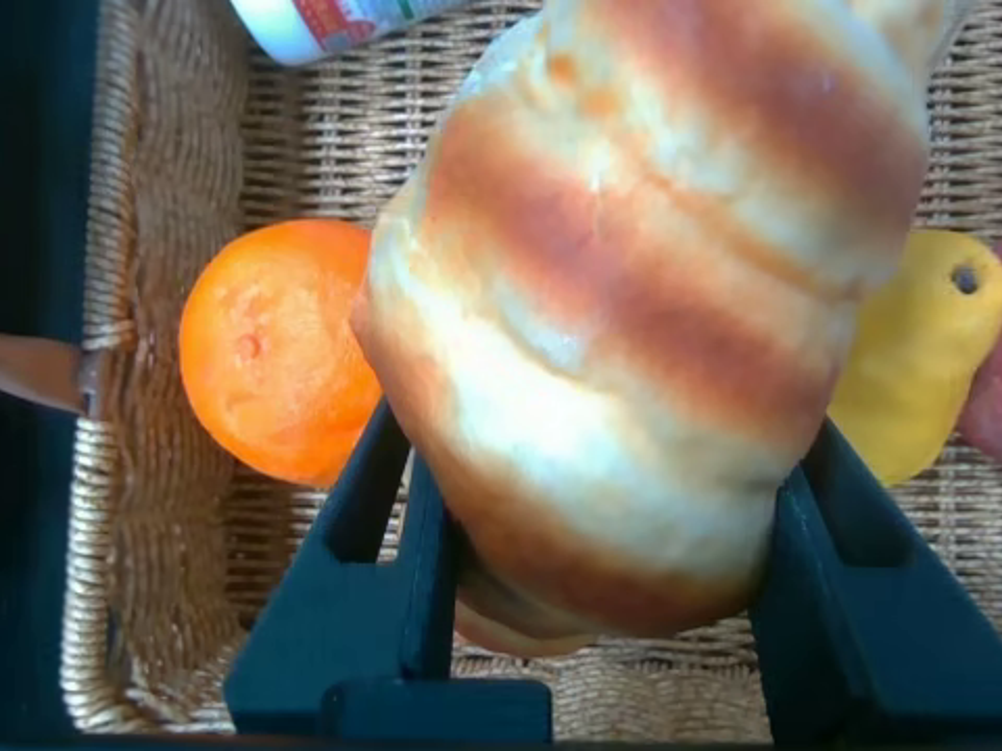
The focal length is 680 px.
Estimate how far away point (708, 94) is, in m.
0.07
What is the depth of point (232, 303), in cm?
15.8
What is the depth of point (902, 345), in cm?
14.5
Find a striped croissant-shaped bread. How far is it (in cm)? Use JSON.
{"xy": [641, 228], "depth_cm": 6.9}
